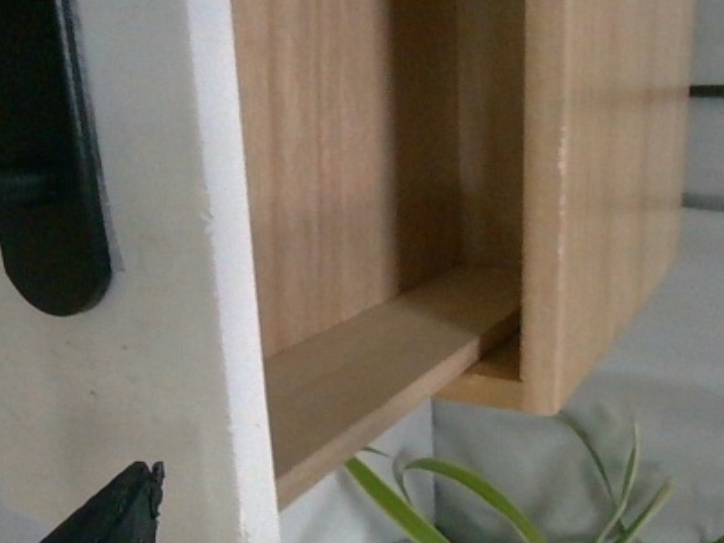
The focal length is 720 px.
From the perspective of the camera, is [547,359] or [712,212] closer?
[547,359]

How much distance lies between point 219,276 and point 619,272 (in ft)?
0.69

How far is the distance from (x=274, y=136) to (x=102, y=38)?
120 mm

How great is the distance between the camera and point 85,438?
13.6 cm

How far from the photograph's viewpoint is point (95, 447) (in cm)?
13.5

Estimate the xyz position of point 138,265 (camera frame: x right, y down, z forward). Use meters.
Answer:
(-0.036, -0.001, 0.116)

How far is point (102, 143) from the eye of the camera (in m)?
0.11

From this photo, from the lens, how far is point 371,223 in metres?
0.28

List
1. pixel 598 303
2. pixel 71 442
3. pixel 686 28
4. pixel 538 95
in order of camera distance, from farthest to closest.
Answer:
1. pixel 686 28
2. pixel 598 303
3. pixel 538 95
4. pixel 71 442

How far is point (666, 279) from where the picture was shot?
49.2cm

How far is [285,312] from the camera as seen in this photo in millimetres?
239

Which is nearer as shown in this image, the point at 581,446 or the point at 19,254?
the point at 19,254

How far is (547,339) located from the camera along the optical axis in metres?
0.21

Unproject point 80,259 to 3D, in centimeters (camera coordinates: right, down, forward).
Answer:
(-4.6, -0.2, 11.9)

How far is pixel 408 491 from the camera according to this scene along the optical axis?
0.61 m

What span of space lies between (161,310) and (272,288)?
0.12 metres

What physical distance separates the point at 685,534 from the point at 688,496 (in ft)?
0.10

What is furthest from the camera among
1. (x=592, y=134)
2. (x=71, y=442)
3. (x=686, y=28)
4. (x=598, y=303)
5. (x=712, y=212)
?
(x=712, y=212)

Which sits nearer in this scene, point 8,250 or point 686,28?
point 8,250

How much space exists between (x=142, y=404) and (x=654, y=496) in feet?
1.63

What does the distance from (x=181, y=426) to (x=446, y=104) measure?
0.769 feet

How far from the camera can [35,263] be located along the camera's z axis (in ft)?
0.41

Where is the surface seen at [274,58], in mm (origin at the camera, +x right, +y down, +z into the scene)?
(-27, -65, 225)
